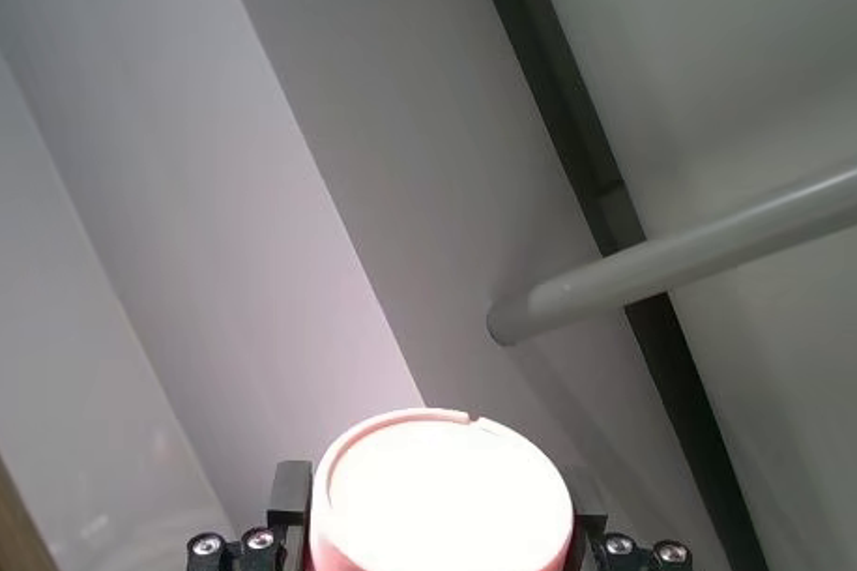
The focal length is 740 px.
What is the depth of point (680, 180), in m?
0.807
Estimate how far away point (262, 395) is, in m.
0.873
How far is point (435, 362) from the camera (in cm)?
70.0
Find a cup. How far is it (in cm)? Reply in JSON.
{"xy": [440, 502], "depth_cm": 15.2}
